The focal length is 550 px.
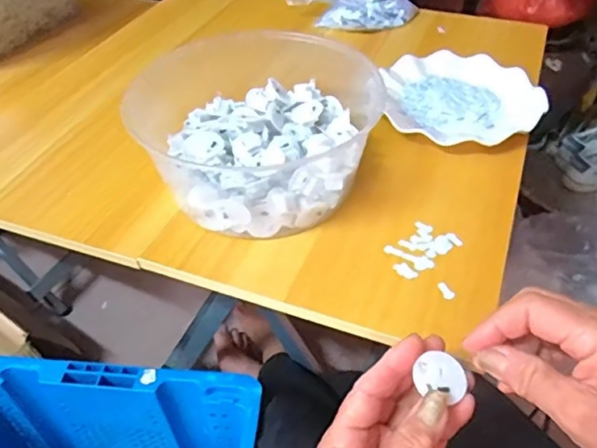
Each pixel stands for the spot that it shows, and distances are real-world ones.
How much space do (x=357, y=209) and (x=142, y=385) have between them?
0.349m

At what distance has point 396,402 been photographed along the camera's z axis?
1.186 ft

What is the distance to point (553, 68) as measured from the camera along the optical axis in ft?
4.052

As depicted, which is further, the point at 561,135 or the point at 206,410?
the point at 561,135

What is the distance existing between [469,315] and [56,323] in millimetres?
925

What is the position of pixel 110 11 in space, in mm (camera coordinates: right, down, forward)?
(-351, -398, 1029)

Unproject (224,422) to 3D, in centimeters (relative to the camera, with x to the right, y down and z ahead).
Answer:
(-9.2, 24.7, 68.1)

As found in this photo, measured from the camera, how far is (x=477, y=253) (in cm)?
47.7

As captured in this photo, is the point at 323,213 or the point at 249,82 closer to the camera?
the point at 323,213

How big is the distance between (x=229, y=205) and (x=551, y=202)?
3.348 feet

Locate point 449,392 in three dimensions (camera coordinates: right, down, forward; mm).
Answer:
(91, 101, 330)

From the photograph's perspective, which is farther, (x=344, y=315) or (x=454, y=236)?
(x=454, y=236)

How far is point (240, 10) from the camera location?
95.1 cm

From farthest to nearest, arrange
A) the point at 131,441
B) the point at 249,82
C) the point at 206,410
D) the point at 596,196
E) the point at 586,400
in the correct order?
the point at 596,196
the point at 131,441
the point at 206,410
the point at 249,82
the point at 586,400

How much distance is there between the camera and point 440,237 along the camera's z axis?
1.600ft

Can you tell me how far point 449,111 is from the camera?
0.624m

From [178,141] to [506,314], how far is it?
0.353 meters

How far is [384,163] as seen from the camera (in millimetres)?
557

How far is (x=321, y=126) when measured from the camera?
56.4 centimetres

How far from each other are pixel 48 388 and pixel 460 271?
520mm

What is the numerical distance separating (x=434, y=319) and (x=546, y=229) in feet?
2.419

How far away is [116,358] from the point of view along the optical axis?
1.065m

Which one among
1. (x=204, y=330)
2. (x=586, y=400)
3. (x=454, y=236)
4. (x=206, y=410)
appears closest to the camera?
(x=586, y=400)
